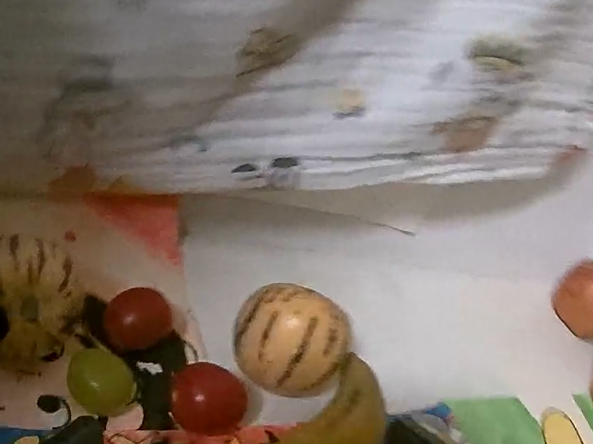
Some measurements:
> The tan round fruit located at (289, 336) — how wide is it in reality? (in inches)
approximately 2.0 inches
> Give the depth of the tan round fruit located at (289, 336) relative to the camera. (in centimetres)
approximately 22.3 centimetres
